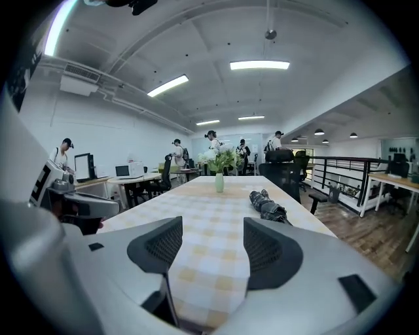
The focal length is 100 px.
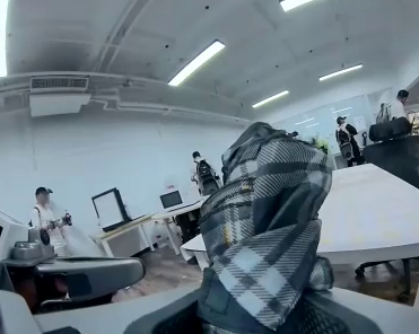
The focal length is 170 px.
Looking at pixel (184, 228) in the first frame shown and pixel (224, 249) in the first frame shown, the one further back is pixel (184, 228) in the first frame shown.
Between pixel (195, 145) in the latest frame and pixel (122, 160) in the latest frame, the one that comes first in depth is pixel (122, 160) in the latest frame.
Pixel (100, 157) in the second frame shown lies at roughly 348 centimeters from the camera.
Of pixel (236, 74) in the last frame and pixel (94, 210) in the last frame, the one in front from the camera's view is pixel (94, 210) in the last frame.
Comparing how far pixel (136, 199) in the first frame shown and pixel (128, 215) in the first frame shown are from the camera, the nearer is pixel (128, 215) in the first frame shown.
